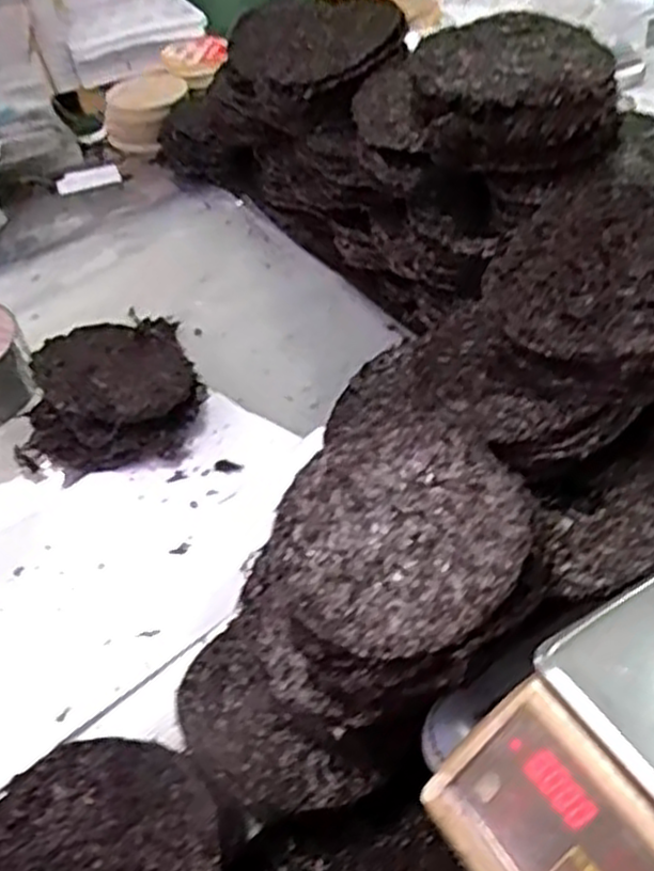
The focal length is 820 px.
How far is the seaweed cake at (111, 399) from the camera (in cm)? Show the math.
Edges: (38, 400), (204, 399)
Real size ≈ 21.5 cm
Apparent size = sqrt((204 - 38)^2 + (400 - 399)^2) = 166 px
Depth = focal length * real size / apparent size = 820 * 21.5 / 166 = 106.2 cm
